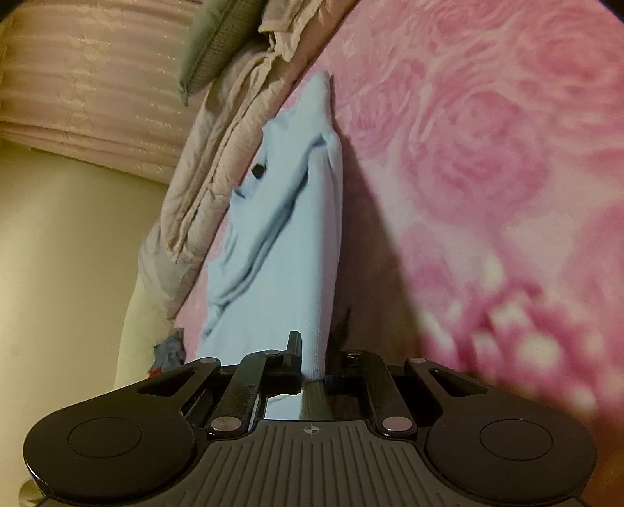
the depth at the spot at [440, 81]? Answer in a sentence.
The distance from the camera to the spot at [440, 81] is 16.8 cm.
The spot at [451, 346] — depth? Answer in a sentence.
The camera is separated from the spot at [451, 346] by 12.6 cm.
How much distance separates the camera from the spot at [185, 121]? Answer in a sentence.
The spot at [185, 121] lies at roughly 162.7 cm from the camera.
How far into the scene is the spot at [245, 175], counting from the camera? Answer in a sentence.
The distance from the camera to the spot at [245, 175] is 69.1 cm.
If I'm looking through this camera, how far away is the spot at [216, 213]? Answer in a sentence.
The photo places the spot at [216, 213] at a depth of 78.0 cm.
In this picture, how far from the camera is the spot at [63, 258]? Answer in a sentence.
The distance from the camera to the spot at [63, 258] comes out to 134.0 cm.
